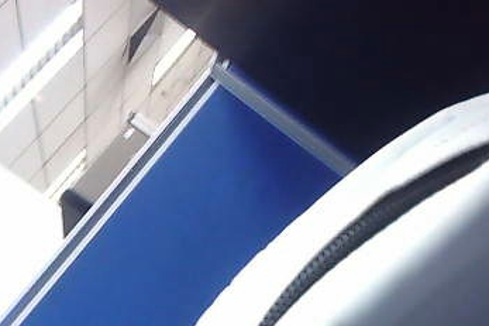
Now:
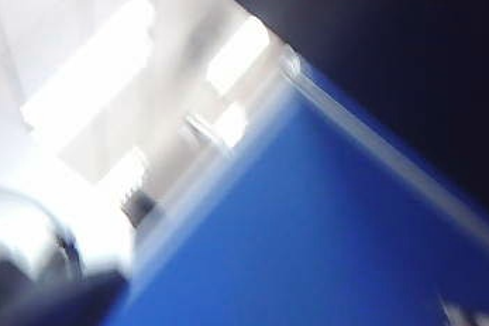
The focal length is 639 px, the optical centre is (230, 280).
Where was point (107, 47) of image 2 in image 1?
[46, 52]
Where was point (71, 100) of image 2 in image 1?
[11, 108]
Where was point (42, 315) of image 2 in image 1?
moved
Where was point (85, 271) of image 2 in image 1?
moved
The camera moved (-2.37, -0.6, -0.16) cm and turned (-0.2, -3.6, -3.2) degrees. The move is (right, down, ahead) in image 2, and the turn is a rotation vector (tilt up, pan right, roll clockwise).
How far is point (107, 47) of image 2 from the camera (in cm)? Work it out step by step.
Same point in image 1: (46, 52)
Lens distortion: small
Without the rotation = (46, 52) rotated by (0.2, 3.6, 3.2) degrees = (101, 44)
Shift in x = 101 − 107 = -6 px, too small to triangulate
Depth ≈ 261.7 cm
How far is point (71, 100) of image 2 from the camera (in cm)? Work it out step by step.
Same point in image 1: (11, 108)
Lens distortion: small
Without the rotation = (11, 108) rotated by (0.2, 3.6, 3.2) degrees = (65, 98)
Shift in x = 65 − 71 = -6 px, too small to triangulate
Depth ≈ 264.9 cm
